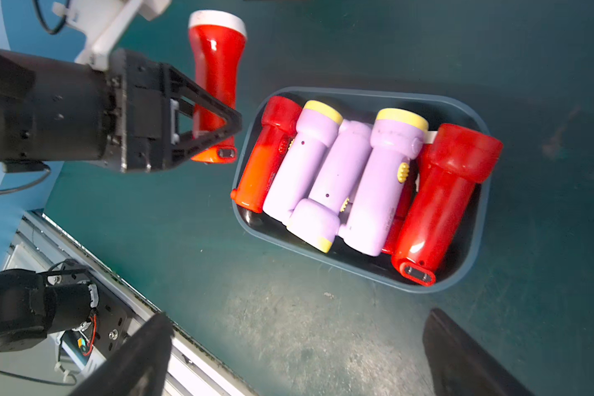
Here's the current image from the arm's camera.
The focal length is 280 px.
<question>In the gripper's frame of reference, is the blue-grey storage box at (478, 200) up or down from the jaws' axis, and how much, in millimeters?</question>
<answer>32 down</answer>
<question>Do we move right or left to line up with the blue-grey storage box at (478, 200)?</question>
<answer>right</answer>
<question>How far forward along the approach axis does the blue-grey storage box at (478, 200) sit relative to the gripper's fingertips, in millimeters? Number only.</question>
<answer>134</answer>
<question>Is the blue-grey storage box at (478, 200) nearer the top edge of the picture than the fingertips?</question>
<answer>yes</answer>
